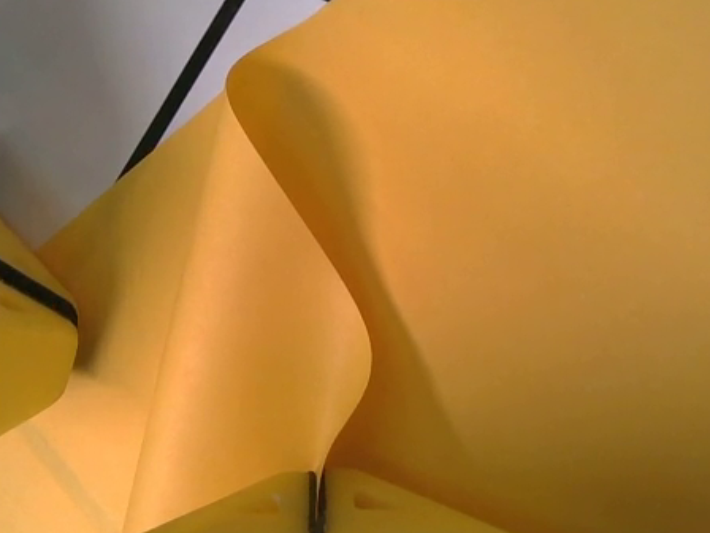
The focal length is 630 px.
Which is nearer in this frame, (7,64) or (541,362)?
(541,362)

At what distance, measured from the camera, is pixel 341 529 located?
0.233ft

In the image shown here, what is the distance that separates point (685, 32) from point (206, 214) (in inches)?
2.92

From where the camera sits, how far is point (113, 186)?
11.7cm

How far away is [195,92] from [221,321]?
0.043 m

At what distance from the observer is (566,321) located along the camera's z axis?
3.37 inches

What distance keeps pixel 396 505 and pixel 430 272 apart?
0.033 m

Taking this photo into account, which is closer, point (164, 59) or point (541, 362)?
point (541, 362)

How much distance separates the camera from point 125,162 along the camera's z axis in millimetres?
116

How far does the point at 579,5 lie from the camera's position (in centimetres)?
8.9

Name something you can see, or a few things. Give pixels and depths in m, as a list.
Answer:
- paper (561, 237): 0.087 m

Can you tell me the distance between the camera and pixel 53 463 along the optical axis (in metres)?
0.115

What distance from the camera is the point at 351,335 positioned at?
0.312ft

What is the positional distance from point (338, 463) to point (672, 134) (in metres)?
0.064

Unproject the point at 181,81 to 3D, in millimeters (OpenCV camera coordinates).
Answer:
(-32, -34, 113)

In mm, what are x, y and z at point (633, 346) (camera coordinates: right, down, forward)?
(35, 10, 83)

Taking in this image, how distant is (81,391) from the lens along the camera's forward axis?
0.376ft
